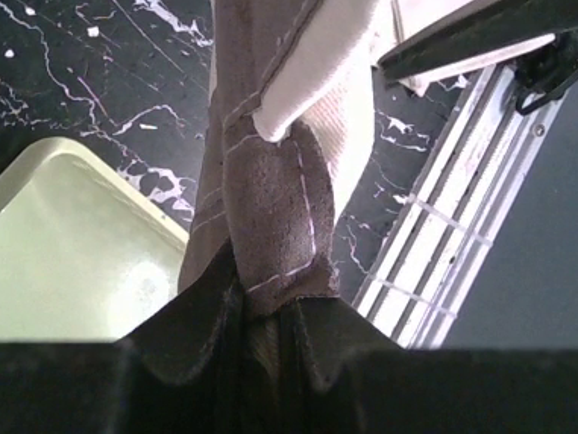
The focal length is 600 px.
depth of the surface at (422,0)
(A) 10.5 inches (B) 16.3 inches
B
distance camera the surface at (46,120)
(A) 61.6 inches (B) 22.2 inches (C) 36.9 inches (D) 13.3 inches
D
the depth at the surface at (279,278)?
(A) 7.6 inches (B) 1.2 inches (C) 2.2 inches (D) 4.1 inches
D
